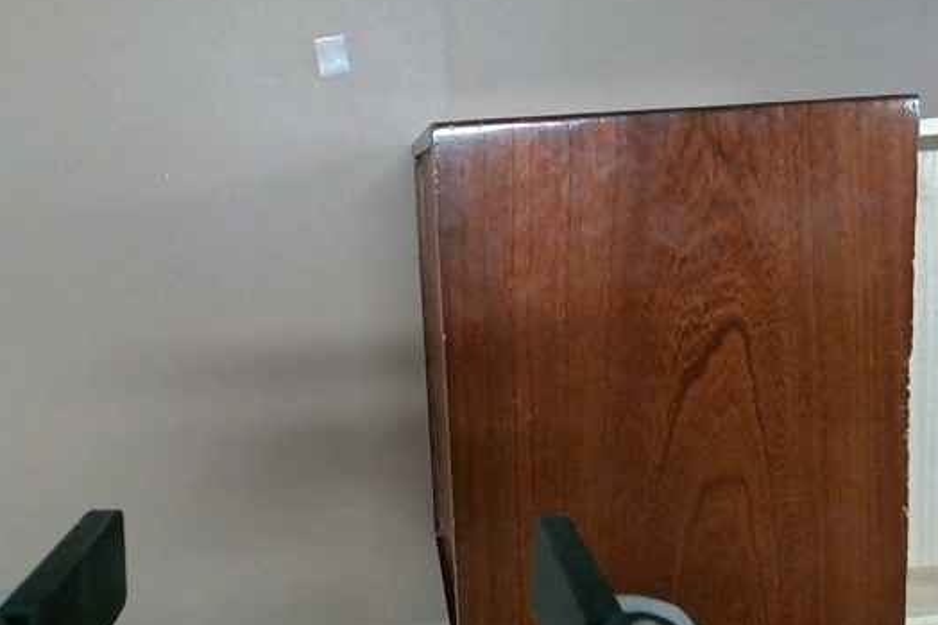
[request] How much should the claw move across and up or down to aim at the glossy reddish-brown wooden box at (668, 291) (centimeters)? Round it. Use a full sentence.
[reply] The in-plane displacement between the gripper axis and the glossy reddish-brown wooden box amounts to 17 cm right and 3 cm up.
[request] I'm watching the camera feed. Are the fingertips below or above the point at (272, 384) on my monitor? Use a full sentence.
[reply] In the picture, the fingertips are below the point at (272, 384).
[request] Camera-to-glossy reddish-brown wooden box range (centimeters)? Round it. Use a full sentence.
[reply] The camera sees the glossy reddish-brown wooden box at a depth of 37 cm.
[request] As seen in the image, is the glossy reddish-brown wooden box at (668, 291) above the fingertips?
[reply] Yes.
